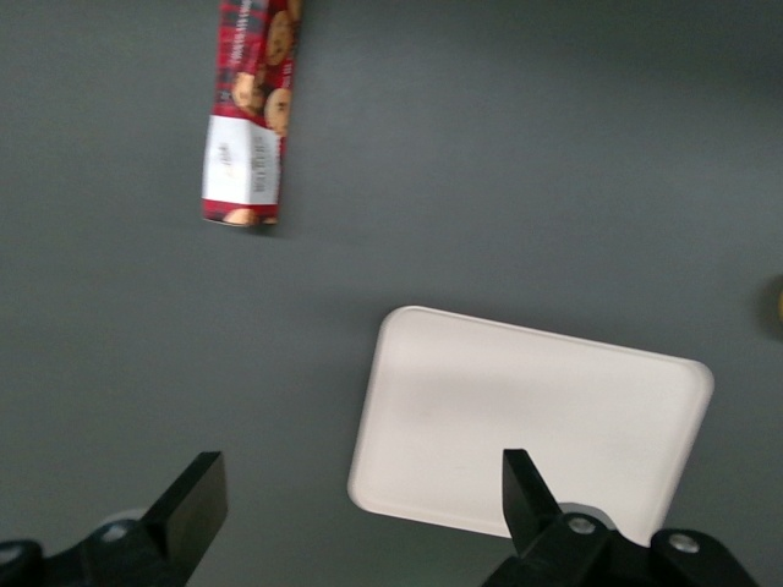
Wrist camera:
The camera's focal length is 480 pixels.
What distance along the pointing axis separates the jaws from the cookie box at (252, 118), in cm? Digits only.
32
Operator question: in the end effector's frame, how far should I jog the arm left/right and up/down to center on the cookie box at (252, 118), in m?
left: 0.12, then up: 0.17
